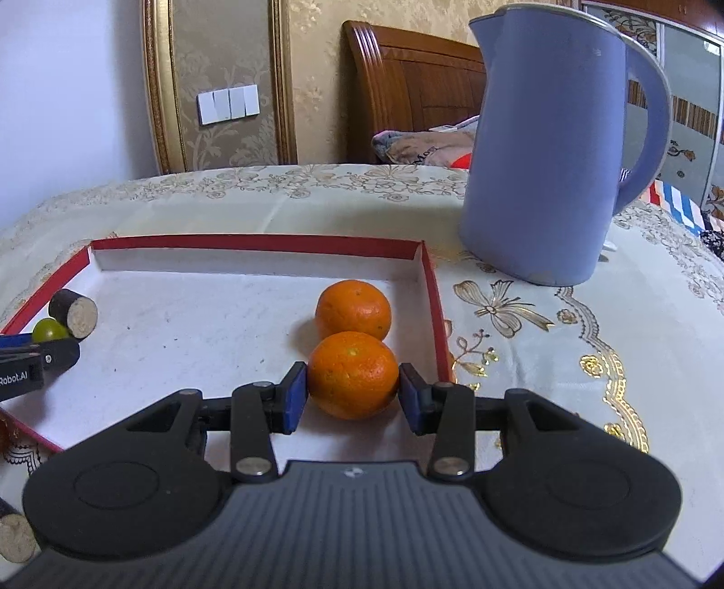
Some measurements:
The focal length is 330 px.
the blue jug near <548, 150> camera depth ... 210 mm
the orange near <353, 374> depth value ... 125 mm
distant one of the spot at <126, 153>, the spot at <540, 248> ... the spot at <126, 153>
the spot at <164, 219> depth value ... 373 mm
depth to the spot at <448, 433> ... 69 mm
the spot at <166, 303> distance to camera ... 237 mm
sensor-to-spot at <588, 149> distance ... 196 mm
